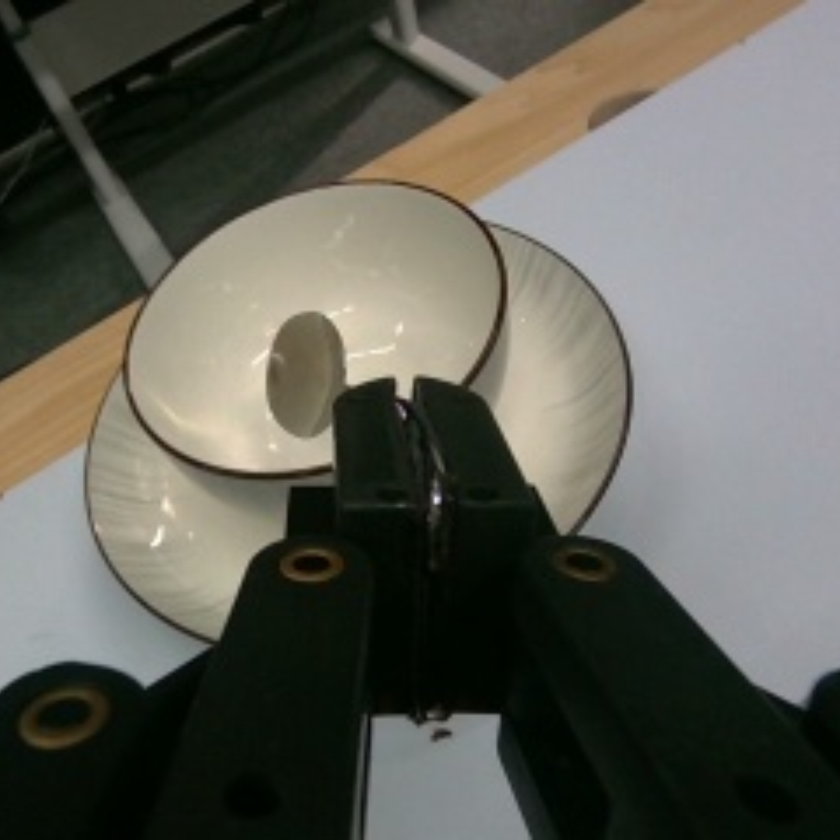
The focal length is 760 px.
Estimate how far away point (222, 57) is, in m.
1.87
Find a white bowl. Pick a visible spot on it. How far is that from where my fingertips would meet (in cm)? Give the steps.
Where the fingertips would meet: pixel (397, 470), depth ~ 11.4 cm
White bowl: pixel (334, 292), depth ~ 26.1 cm
Forward = object depth - fingertip depth = 26.1 - 11.4 = 14.7 cm
Right of the fingertips ~ -0.9 cm
Down from the fingertips ~ -5.1 cm
Straight-line distance = sqrt(forward**2 + right**2 + down**2) = sqrt(14.7**2 + (-0.9)**2 + (-5.1)**2) = 15.6 cm
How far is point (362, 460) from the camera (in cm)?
9.1
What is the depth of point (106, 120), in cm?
181.4
